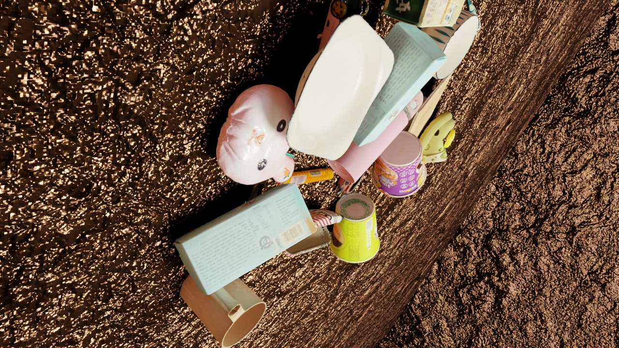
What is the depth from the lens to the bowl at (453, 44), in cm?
75.7
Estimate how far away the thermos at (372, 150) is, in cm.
76.6
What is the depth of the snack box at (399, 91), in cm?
63.0
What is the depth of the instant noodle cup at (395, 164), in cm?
86.2
